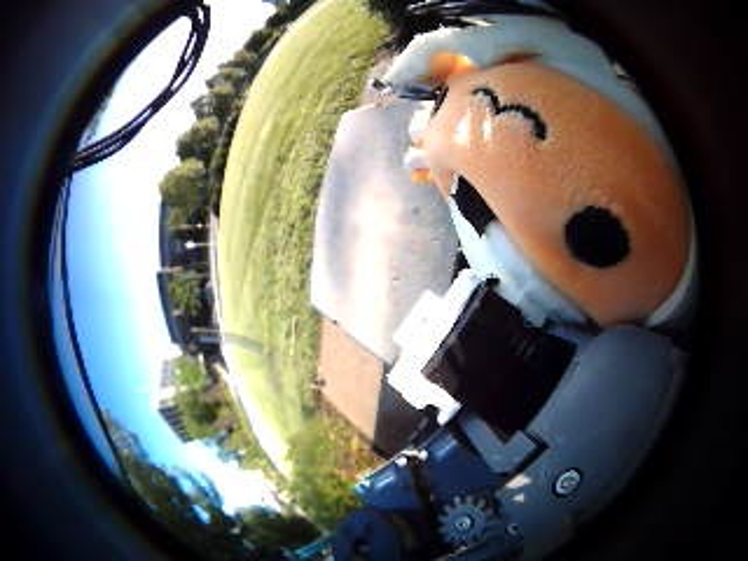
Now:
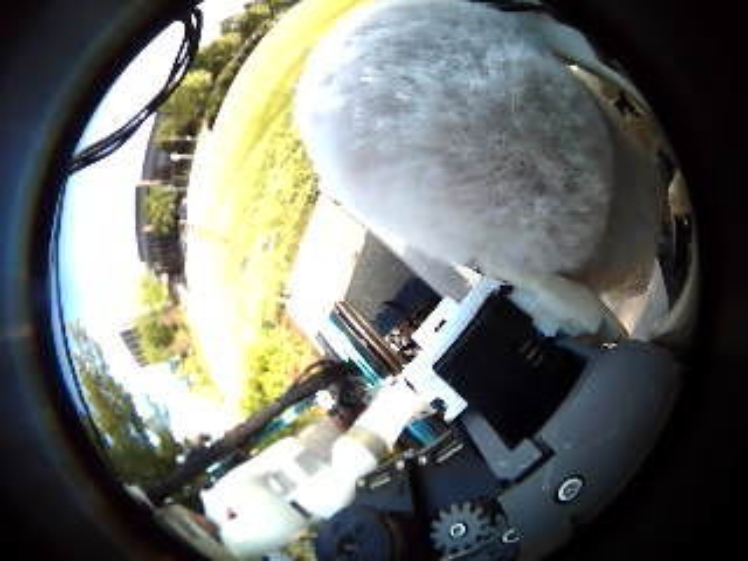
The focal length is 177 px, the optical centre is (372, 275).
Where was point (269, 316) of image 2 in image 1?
[308, 402]
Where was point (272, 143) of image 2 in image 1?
[270, 229]
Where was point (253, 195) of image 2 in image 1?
[266, 282]
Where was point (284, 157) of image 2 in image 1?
[283, 243]
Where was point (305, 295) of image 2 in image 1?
[339, 382]
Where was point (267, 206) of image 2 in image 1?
[281, 294]
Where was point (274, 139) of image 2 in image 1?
[271, 224]
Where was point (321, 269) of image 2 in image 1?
[349, 357]
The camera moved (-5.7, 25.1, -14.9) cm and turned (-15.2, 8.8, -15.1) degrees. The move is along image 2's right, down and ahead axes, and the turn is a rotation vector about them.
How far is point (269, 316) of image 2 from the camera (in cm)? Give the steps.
Match in image 1: (308, 402)
Lens distortion: too large to triangulate
Depth by eye ≈ 238.2 cm
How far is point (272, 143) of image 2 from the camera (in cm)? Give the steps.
Match in image 1: (270, 229)
Lens distortion: too large to triangulate
Depth by eye ≈ 176.3 cm
